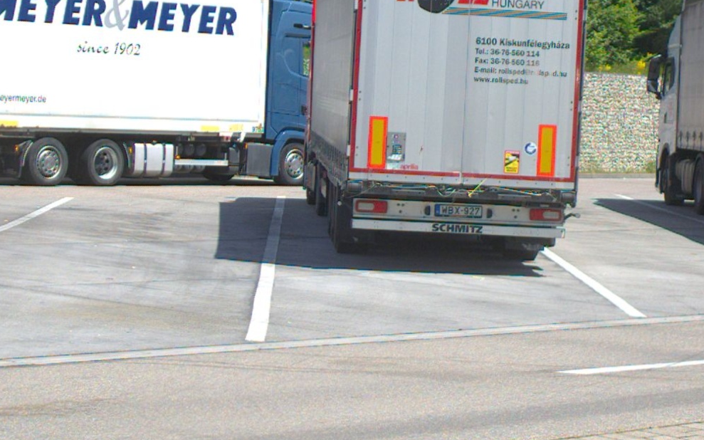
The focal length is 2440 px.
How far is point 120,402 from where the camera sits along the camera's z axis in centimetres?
1429

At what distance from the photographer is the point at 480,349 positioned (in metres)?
18.7

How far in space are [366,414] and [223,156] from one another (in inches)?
1321

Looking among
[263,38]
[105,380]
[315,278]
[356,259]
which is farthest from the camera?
[263,38]

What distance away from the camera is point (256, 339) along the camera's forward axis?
1905 cm

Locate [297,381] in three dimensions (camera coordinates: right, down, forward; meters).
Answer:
(-0.35, 1.04, 15.71)

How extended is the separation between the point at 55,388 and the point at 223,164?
32234 mm

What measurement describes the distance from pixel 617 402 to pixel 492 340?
518 cm

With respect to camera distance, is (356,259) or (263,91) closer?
(356,259)

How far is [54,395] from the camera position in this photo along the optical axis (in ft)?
48.1

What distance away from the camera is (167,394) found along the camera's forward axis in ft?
48.5

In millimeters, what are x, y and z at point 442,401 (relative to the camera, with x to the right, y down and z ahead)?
(533, 1063, 14425)

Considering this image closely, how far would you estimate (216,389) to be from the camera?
49.9 ft

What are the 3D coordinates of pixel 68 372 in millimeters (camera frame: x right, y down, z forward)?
(-1891, 1014, 16270)

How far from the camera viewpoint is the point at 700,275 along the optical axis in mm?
27916

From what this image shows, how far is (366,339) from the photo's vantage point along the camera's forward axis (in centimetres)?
1940

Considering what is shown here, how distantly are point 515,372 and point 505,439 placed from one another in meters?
3.94

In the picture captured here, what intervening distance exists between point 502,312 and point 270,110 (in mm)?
25831

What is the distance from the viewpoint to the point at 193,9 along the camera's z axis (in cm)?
4637

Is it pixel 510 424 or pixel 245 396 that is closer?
pixel 510 424

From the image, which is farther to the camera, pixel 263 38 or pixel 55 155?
pixel 263 38

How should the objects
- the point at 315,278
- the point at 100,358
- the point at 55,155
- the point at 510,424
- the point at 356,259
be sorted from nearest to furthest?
the point at 510,424 < the point at 100,358 < the point at 315,278 < the point at 356,259 < the point at 55,155

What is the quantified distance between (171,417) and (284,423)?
74cm
